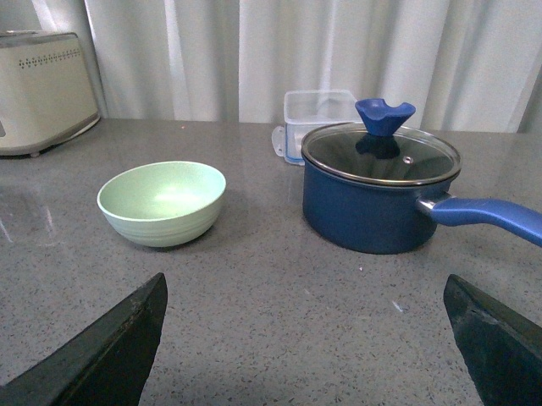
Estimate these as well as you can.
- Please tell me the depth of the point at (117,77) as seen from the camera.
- It's about 70.7 centimetres away.
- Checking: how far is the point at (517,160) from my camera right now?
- Estimated at 57.7 centimetres.
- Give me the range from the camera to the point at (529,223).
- 23.7 centimetres.
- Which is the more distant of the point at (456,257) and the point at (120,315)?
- I'd go with the point at (456,257).
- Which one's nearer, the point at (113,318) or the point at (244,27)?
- The point at (113,318) is closest.
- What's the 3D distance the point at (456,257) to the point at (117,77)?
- About 71.0 centimetres apart.
